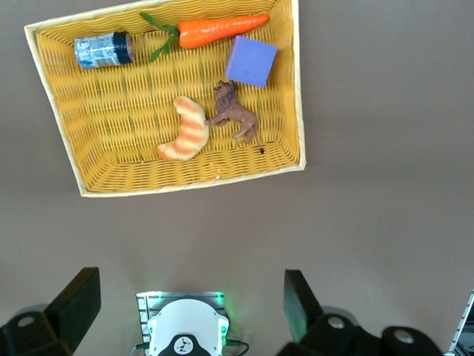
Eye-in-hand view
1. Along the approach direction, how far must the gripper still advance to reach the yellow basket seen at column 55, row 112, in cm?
34.2 cm
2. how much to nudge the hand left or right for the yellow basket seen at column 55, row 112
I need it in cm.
left 23.8 cm
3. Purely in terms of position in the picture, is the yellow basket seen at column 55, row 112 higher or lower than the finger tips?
higher
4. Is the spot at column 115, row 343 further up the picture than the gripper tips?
no
